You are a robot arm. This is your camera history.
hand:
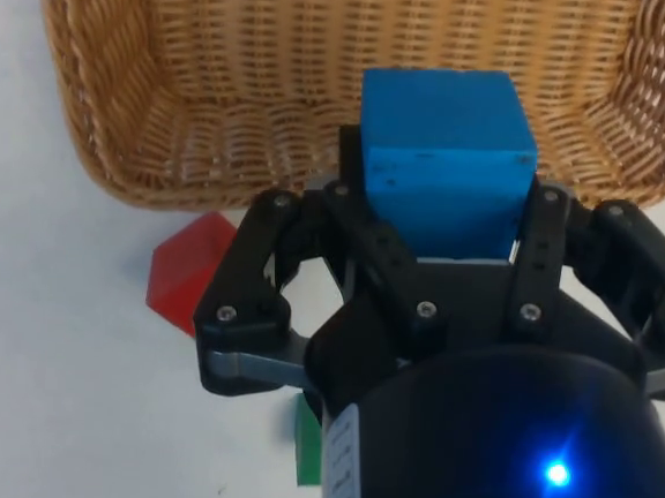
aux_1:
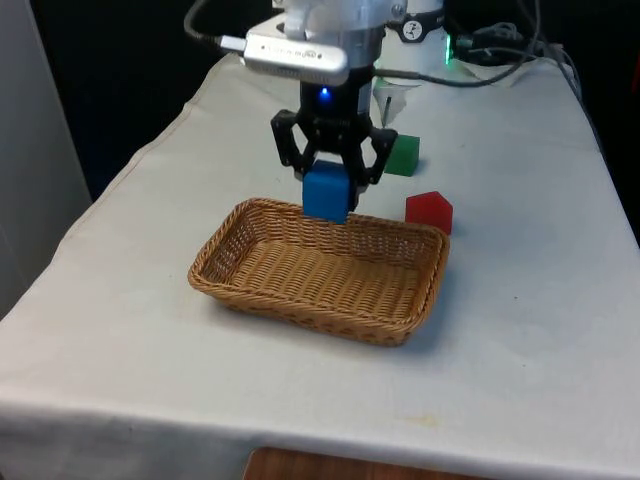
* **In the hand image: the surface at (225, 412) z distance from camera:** 54 cm
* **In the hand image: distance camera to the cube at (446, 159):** 17 cm
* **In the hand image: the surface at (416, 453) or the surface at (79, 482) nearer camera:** the surface at (416, 453)
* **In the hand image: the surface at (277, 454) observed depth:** 59 cm
